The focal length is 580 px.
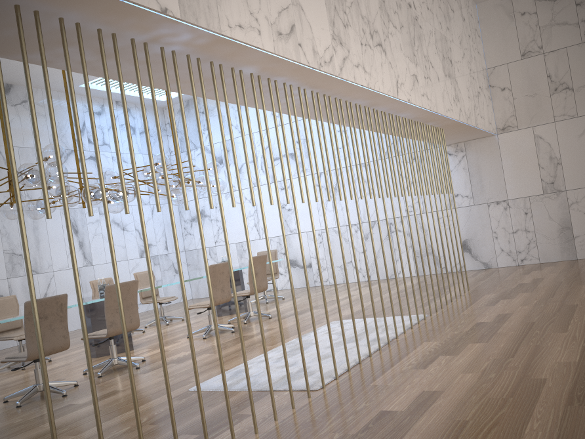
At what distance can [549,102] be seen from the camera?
10556 millimetres

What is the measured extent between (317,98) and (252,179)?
28.5ft

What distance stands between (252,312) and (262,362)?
3.43 metres

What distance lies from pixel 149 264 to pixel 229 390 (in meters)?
2.19

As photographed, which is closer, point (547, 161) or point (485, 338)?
point (485, 338)

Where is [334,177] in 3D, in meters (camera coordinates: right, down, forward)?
(0.91, -0.92, 12.76)

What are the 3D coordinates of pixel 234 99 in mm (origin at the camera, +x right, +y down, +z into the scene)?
(-519, -1070, 5202)

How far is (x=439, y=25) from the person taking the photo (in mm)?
8342

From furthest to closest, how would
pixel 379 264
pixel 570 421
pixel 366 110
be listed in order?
1. pixel 379 264
2. pixel 366 110
3. pixel 570 421

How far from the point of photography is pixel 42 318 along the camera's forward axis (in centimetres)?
570

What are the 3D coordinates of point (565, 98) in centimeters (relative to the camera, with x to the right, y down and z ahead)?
(485, -214, 1042)

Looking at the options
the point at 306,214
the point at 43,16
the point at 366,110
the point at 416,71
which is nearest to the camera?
the point at 43,16

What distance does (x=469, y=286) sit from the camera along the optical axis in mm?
9148

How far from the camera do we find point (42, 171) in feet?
8.62

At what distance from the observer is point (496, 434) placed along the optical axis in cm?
311

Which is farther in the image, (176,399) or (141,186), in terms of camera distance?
(141,186)

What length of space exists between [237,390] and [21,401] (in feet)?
7.46

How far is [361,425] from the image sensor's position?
11.7 feet

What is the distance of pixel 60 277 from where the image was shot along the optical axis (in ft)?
38.2

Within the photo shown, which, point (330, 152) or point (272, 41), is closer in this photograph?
point (272, 41)

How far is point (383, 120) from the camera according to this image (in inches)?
259

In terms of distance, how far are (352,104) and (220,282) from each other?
336 cm

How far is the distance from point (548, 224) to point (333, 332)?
5.81 m
